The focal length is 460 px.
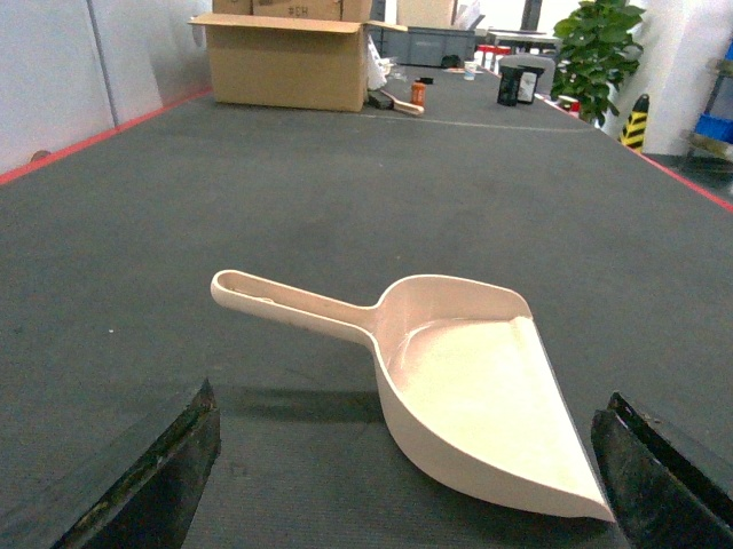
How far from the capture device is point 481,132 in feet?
4.267

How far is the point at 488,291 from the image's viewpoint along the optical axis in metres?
0.466

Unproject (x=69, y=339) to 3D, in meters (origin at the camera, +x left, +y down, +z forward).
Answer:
(0.284, 0.051, 0.421)

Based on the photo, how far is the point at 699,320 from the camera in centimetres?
51.4

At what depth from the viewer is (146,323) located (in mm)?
447

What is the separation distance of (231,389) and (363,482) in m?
0.138

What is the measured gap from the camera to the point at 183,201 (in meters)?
0.729

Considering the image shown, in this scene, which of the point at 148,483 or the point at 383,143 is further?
the point at 383,143

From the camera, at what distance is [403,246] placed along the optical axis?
64.0 cm

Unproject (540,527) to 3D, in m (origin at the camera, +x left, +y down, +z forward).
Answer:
(-0.103, 0.154, 0.288)

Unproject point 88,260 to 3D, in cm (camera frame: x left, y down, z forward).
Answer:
(34.9, -2.9, 55.3)

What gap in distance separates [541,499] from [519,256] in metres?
0.409

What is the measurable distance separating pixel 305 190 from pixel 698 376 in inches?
24.65

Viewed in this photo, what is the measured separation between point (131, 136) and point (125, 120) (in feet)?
0.515

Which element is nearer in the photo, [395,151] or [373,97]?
[395,151]

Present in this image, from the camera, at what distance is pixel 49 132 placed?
906 mm

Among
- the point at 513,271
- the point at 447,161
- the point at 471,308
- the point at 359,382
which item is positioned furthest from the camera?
the point at 447,161

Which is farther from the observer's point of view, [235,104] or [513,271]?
[235,104]

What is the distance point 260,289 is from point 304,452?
0.125 meters

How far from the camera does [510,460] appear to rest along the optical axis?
1.072 feet

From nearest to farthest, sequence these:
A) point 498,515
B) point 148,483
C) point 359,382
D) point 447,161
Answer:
point 148,483
point 498,515
point 359,382
point 447,161

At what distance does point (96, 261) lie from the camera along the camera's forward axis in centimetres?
55.1

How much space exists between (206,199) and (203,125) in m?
0.544
